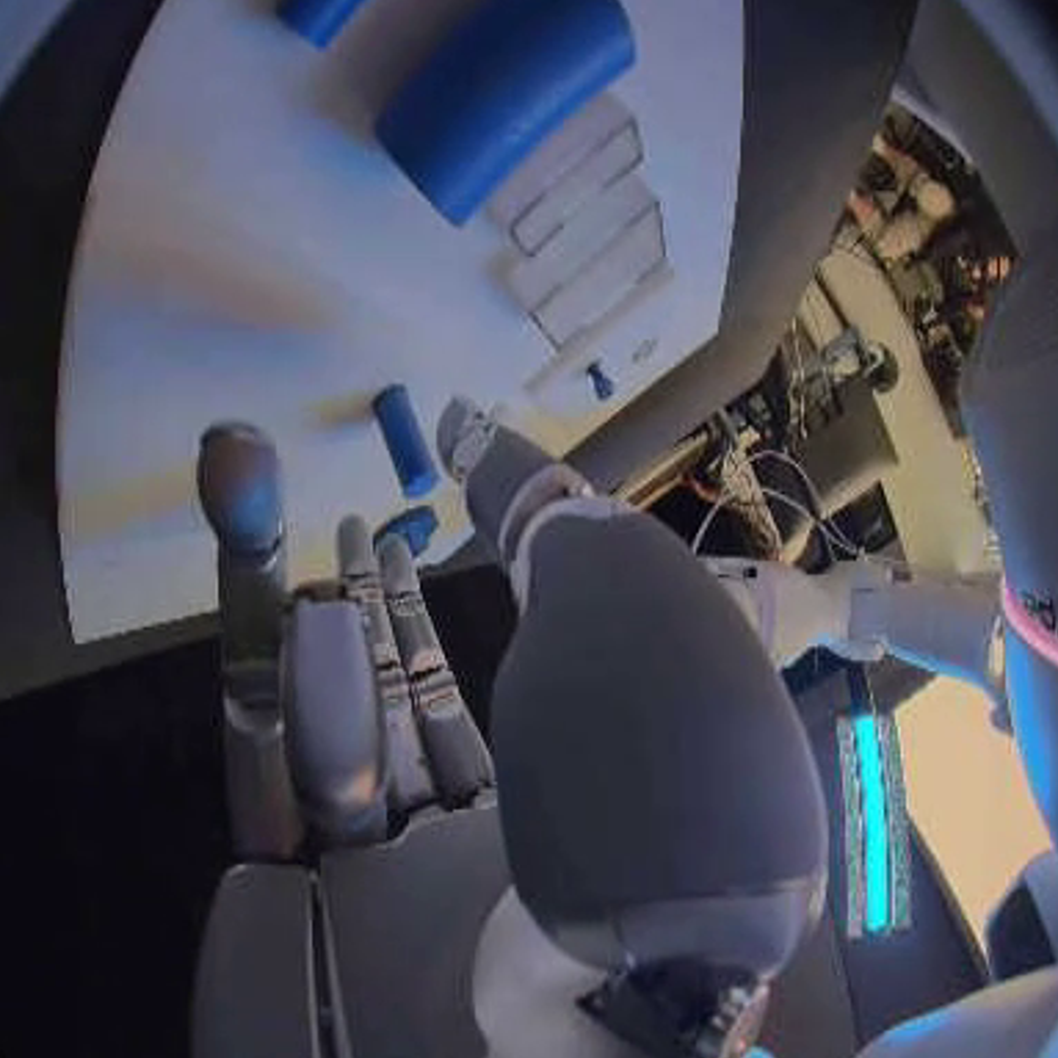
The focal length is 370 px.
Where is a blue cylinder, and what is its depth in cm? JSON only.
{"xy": [401, 435], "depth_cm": 14.3}
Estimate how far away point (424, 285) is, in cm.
12.4
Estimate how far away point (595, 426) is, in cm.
36.2
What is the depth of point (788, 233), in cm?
19.2
